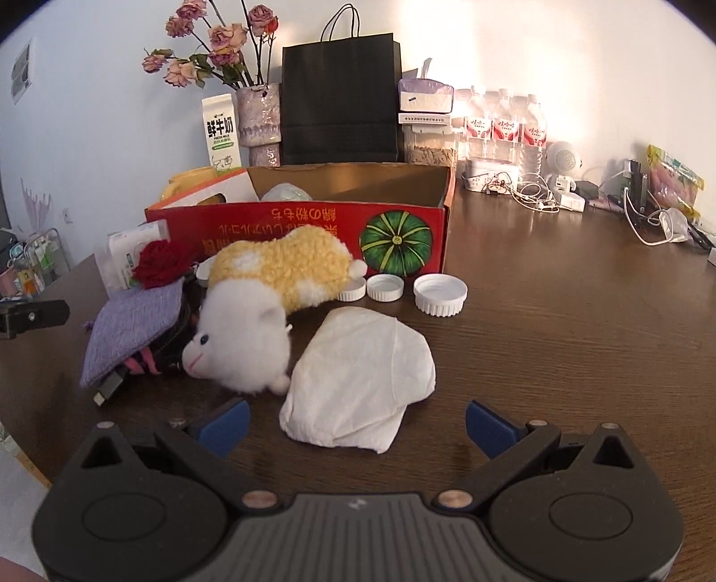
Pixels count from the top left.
Checking: how far is the surface at (603, 140) from my camera right now in centimetres? Roughly is fine.
=> approximately 52 cm
What's farther from the viewpoint: the surface at (286, 427) or the surface at (142, 93)?
=> the surface at (142, 93)
the camera and the surface at (372, 432) less than 7 cm apart? Reply YES or NO.
=> NO
need distance the surface at (286, 427) to the surface at (254, 169)
[centimetres] Roughly is fine.
=> approximately 46 cm
What is the Euclidean distance between the surface at (372, 432) and the surface at (186, 220) in centimetres? Roughly is fine.
=> approximately 28 cm
How far does the camera sit from the surface at (186, 220) in centimetres? Roughly is fine.
=> approximately 30 cm
How far is the surface at (254, 169) from me, looking through this camera in centimetres? Roughly is fine.
=> approximately 48 cm
